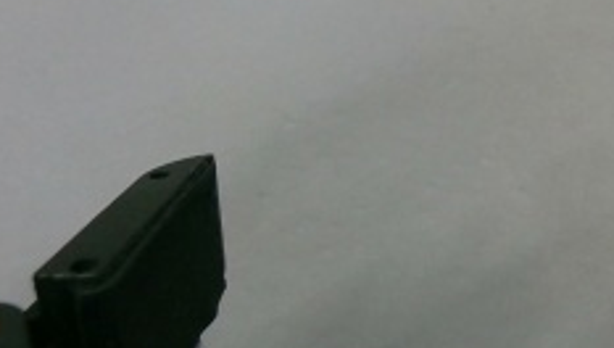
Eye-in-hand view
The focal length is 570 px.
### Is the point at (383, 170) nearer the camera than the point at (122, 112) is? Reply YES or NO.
YES

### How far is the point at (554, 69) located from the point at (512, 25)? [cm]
about 1.9 cm

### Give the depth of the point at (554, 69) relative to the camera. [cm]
about 14.9 cm

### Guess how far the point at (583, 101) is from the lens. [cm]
about 14.3 cm

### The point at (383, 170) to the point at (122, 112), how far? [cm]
about 7.8 cm

